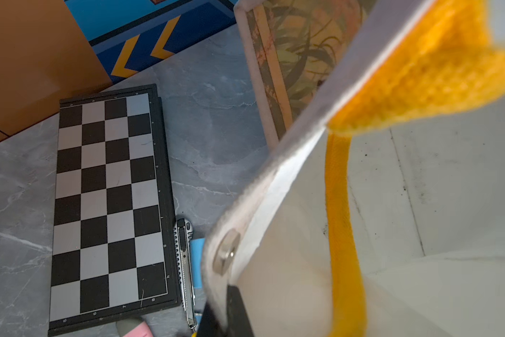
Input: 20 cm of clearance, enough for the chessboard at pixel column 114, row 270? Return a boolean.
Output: true
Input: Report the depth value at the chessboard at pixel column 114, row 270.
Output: It's roughly 12.0 in from the lens.
